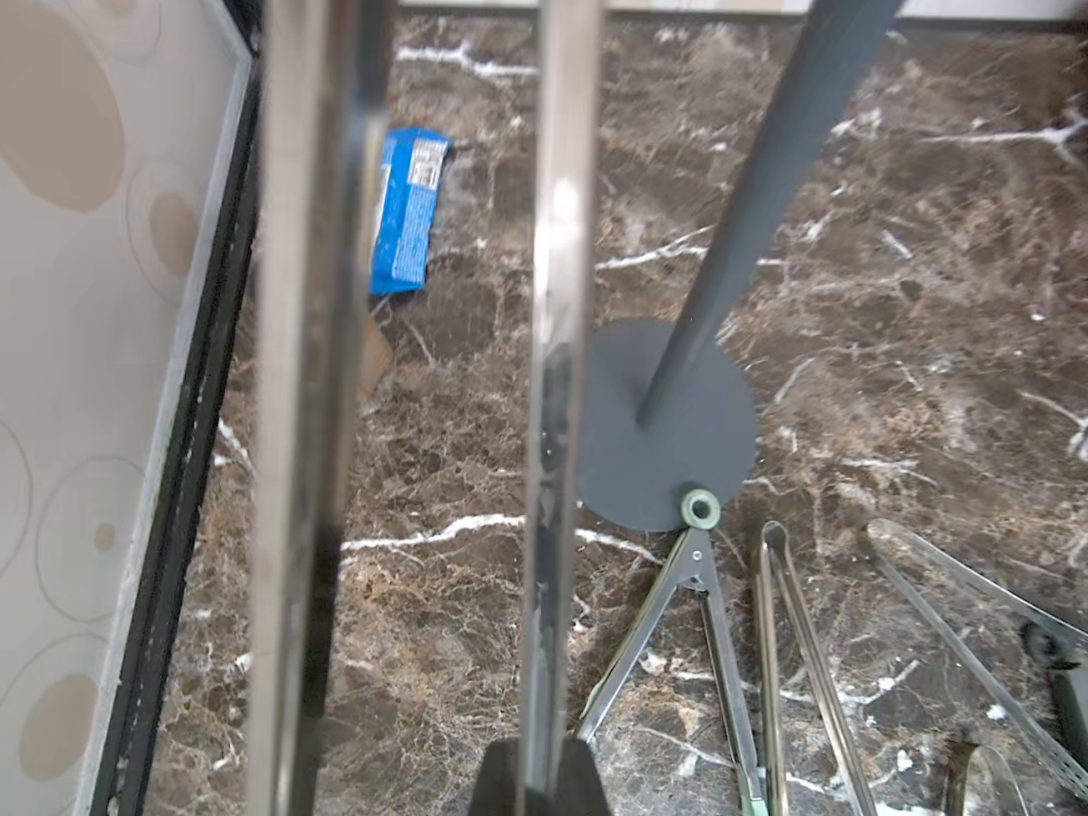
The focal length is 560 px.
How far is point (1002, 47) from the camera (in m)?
0.448
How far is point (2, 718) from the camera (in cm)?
31.4
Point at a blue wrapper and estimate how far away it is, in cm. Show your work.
Location: (416, 147)
Edges: (389, 293), (419, 128)
Size in pixels = √((419 − 389)² + (293 − 128)²) = 168 px
Actual size ≈ 13.0 cm
Distance from the camera = focal length × actual size ÷ size in pixels = 560 × 13.0 ÷ 168 = 43.3 cm
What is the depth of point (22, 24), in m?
0.311
